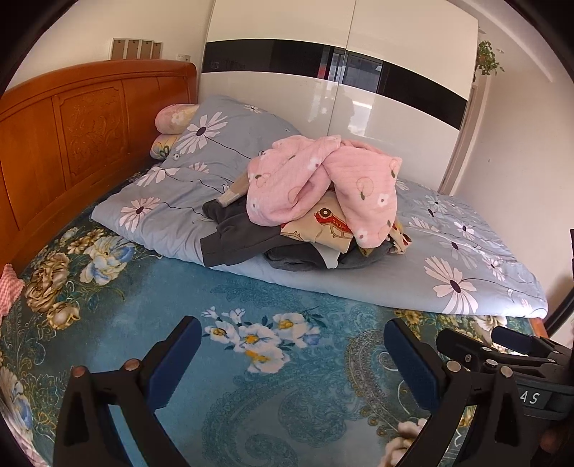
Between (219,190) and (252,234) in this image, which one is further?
(219,190)

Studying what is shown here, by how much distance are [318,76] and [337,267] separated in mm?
1470

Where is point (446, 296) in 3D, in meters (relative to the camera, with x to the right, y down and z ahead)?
(0.418, 0.117, 0.477)

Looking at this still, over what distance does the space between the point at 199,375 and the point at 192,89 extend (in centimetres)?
156.5

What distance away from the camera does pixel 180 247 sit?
0.488 m

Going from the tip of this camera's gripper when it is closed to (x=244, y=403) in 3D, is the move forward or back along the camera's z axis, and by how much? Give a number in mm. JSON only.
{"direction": "forward", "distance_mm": 166}

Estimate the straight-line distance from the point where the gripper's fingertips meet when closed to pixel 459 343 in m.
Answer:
0.119

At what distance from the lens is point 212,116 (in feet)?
2.631

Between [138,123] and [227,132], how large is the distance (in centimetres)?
49.6

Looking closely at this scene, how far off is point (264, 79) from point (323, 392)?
5.863 ft

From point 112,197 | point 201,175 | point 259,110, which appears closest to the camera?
point 112,197

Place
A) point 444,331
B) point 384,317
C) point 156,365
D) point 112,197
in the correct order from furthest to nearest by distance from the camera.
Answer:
point 112,197, point 384,317, point 444,331, point 156,365

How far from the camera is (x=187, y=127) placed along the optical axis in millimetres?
785

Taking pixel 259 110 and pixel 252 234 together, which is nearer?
pixel 252 234

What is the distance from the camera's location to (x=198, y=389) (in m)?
0.299

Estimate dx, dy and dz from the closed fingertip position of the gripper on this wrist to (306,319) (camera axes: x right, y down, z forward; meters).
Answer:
(0.034, 0.105, 0.317)

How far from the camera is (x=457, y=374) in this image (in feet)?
0.192

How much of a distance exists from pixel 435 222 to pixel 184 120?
127.3 centimetres

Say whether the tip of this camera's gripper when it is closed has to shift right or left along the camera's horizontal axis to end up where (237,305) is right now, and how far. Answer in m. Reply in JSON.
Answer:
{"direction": "left", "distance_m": 0.113}

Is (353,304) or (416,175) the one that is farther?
(416,175)

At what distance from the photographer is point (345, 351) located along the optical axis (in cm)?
39.6

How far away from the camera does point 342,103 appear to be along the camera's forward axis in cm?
130.0

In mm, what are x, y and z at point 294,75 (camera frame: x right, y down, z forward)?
(29, -1268, 1204)

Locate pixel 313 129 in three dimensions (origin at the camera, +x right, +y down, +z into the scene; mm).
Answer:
(169, -919, 1457)

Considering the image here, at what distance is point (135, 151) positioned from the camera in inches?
31.94

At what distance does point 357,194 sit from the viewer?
409 millimetres

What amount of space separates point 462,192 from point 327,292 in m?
3.297
